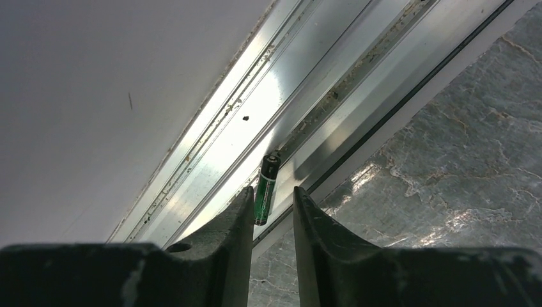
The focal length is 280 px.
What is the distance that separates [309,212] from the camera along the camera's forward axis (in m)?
0.100

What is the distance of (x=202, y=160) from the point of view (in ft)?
0.613

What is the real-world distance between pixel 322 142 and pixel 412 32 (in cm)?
6.1

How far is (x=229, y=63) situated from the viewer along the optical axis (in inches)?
6.25

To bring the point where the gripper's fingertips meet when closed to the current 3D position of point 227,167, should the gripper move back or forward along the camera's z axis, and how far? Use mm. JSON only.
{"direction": "forward", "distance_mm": 33}

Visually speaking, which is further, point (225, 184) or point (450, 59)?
point (225, 184)

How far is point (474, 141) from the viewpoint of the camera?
11.8cm

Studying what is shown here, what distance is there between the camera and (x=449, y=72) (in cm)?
11.2

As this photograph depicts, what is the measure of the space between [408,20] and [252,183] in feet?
0.366

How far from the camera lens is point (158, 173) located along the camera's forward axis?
197mm

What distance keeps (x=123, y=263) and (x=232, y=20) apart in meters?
0.140

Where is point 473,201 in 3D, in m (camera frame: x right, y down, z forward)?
(0.094, 0.022, 0.130)

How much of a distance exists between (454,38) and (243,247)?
0.388 ft

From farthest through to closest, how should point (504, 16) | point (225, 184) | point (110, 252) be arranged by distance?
point (225, 184), point (504, 16), point (110, 252)

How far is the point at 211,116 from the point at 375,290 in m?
0.153

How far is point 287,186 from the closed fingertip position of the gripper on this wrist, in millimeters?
9

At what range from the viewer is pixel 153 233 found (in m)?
0.221

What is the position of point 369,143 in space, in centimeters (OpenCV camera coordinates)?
(4.4, -0.5, 13.1)

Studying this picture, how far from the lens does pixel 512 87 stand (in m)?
0.108

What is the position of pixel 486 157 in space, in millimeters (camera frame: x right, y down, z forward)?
(93, 1, 120)

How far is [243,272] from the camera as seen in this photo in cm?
10.6

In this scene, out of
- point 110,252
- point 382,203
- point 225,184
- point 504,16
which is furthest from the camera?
point 225,184

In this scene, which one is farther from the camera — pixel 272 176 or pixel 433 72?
pixel 272 176

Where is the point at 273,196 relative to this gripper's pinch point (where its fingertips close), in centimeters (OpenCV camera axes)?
(0.1, 0.5, 0.2)

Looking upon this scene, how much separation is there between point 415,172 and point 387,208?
2.3 cm

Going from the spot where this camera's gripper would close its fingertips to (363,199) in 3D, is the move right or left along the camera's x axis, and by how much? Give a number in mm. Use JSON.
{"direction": "right", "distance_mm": 46}

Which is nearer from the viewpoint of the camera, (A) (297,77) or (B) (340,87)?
(B) (340,87)
